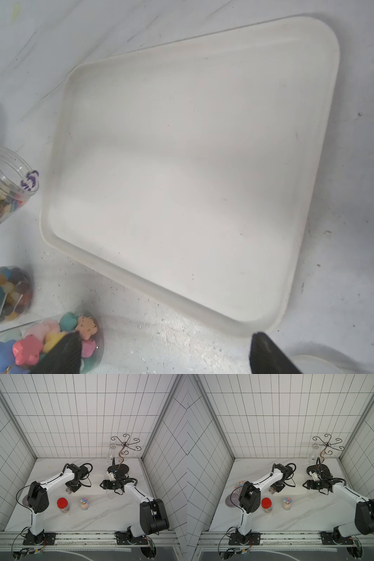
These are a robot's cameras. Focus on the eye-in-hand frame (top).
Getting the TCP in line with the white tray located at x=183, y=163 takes 1.6 cm to the right and 2.6 cm up.
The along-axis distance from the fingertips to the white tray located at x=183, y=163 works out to 15.2 cm.
